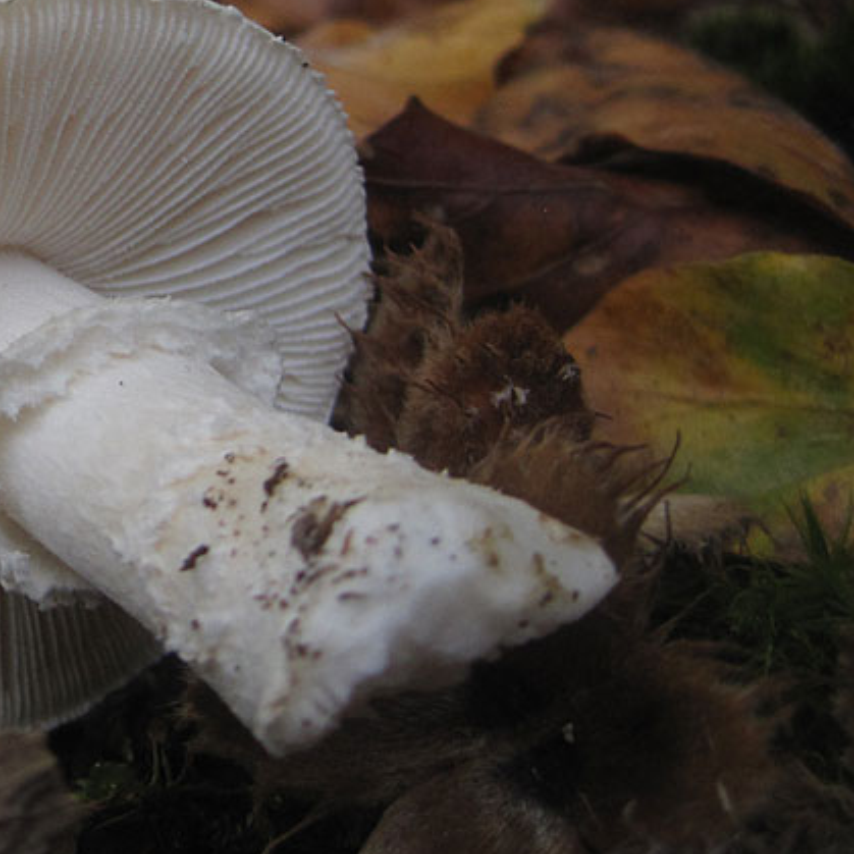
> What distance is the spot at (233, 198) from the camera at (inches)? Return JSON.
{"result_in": 7.4}
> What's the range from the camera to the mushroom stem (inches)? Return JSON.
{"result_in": 6.1}
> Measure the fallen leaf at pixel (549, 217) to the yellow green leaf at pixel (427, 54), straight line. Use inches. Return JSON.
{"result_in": 1.7}
